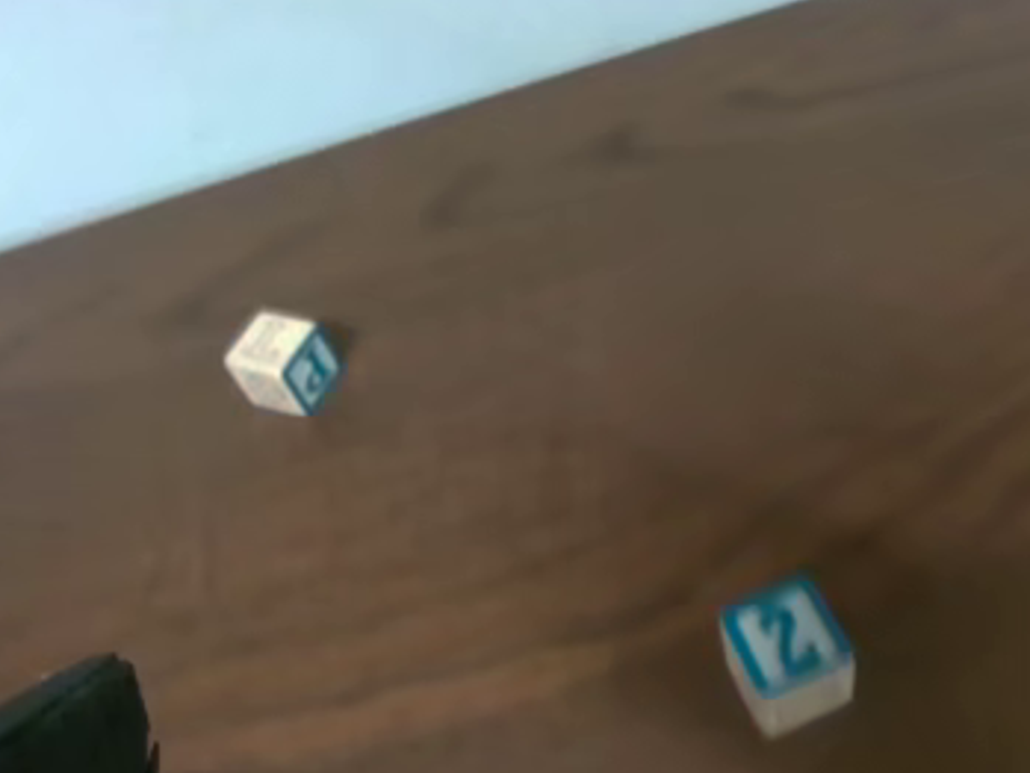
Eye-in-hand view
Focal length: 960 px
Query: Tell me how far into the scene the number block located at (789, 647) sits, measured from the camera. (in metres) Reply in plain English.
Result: 0.272 meters, roughly.
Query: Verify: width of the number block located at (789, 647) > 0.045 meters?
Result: no
